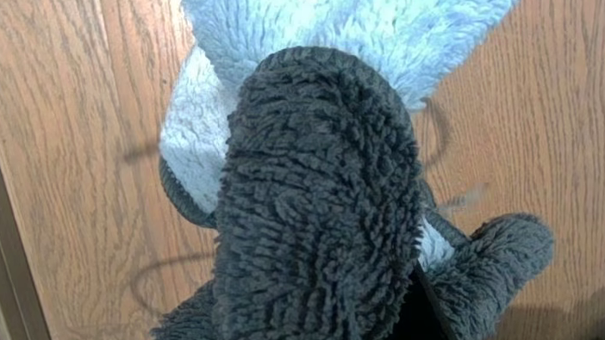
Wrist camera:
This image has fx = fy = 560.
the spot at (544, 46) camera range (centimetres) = 48.6
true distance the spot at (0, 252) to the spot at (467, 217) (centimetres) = 43.2
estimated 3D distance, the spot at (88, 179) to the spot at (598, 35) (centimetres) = 45.7
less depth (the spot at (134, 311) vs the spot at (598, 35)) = spot at (598, 35)
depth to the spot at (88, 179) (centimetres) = 51.3
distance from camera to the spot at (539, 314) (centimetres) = 56.3
